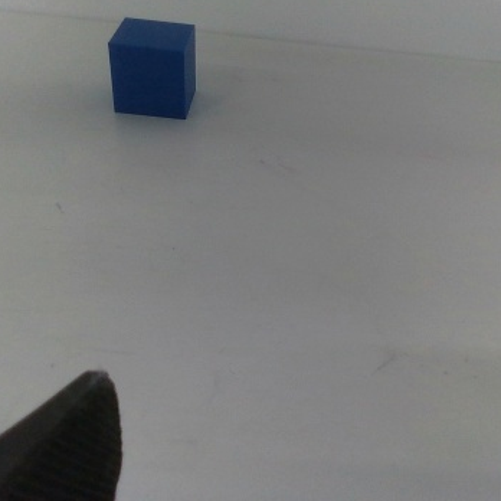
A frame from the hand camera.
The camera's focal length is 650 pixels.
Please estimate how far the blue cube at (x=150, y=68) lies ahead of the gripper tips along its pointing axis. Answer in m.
0.361
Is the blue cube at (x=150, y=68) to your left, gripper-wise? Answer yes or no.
yes
